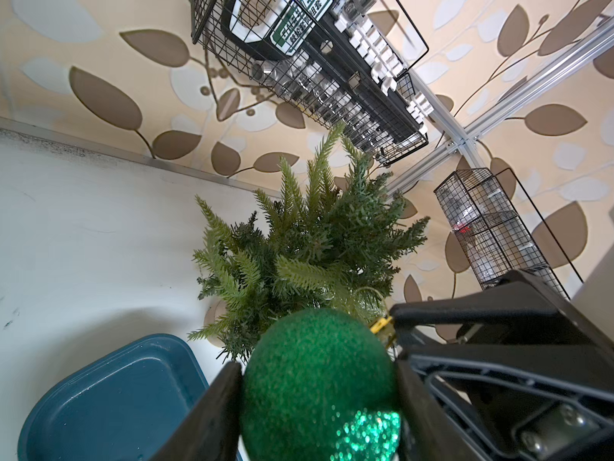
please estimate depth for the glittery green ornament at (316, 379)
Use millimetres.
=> 72
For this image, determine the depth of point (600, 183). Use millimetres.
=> 525
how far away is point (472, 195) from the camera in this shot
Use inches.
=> 26.8
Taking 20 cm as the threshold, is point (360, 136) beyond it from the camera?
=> yes
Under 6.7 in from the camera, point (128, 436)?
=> no
